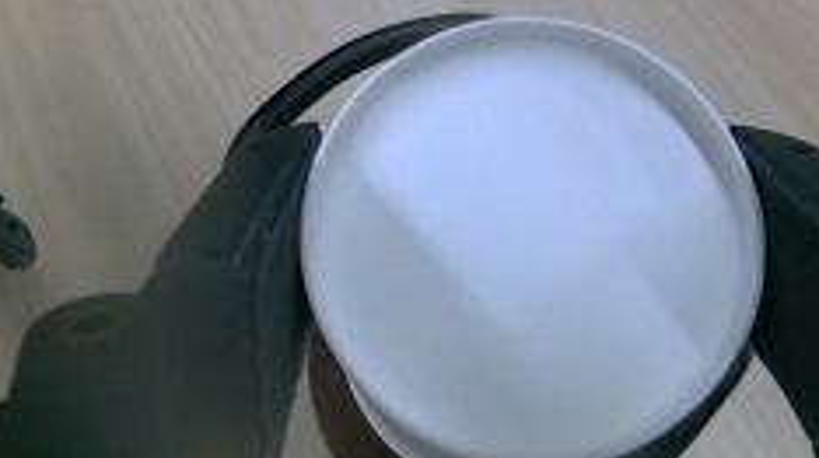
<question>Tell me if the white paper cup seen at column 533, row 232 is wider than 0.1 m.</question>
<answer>No.</answer>
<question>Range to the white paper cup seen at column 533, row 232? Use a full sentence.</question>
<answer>From where the picture was taken, the white paper cup seen at column 533, row 232 is about 86 mm away.</answer>
